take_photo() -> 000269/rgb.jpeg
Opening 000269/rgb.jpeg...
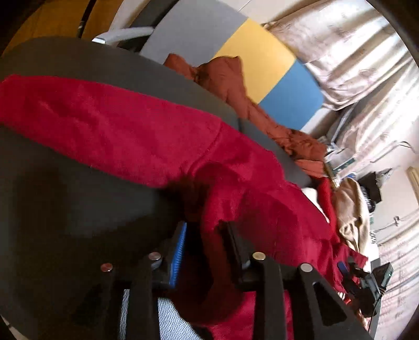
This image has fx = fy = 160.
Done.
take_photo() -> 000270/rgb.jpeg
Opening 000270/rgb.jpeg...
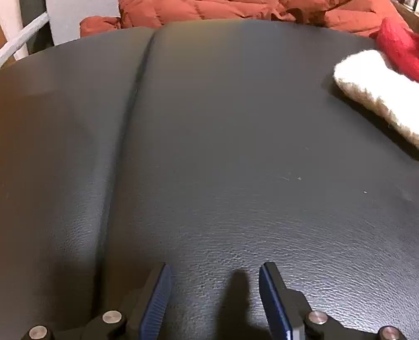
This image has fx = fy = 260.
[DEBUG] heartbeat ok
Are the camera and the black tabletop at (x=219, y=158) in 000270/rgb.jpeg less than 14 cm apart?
Nope.

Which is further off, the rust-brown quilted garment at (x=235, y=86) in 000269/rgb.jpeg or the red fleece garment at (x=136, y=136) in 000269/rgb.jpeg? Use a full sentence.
As for the rust-brown quilted garment at (x=235, y=86) in 000269/rgb.jpeg and the red fleece garment at (x=136, y=136) in 000269/rgb.jpeg, the farther away is the rust-brown quilted garment.

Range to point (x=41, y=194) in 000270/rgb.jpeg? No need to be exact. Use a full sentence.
The depth of point (x=41, y=194) in 000270/rgb.jpeg is 20 cm.

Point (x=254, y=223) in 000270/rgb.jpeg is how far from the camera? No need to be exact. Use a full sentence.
The distance between the camera and point (x=254, y=223) in 000270/rgb.jpeg comes out to 17 cm.

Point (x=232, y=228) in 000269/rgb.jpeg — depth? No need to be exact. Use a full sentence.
Along the camera's viewing axis, point (x=232, y=228) in 000269/rgb.jpeg is 10 cm out.

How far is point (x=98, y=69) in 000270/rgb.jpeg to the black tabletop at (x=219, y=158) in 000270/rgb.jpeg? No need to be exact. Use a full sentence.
From point (x=98, y=69) in 000270/rgb.jpeg to the black tabletop at (x=219, y=158) in 000270/rgb.jpeg it is 24 cm.

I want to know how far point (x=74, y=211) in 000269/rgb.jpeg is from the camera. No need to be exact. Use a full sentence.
Along the camera's viewing axis, point (x=74, y=211) in 000269/rgb.jpeg is 11 cm out.

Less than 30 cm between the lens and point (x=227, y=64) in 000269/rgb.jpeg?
Nope.

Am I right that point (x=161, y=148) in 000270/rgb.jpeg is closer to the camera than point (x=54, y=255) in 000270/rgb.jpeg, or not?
Nope.

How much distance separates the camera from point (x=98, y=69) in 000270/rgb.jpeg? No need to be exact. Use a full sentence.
Measured from the camera, point (x=98, y=69) in 000270/rgb.jpeg is 32 cm away.

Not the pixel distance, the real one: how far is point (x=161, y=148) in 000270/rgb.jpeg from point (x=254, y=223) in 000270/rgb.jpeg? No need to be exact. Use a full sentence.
Measured point to point, point (x=161, y=148) in 000270/rgb.jpeg and point (x=254, y=223) in 000270/rgb.jpeg are 10 cm apart.

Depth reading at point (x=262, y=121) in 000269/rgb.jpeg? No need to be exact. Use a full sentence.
The camera sees point (x=262, y=121) in 000269/rgb.jpeg at a depth of 58 cm.

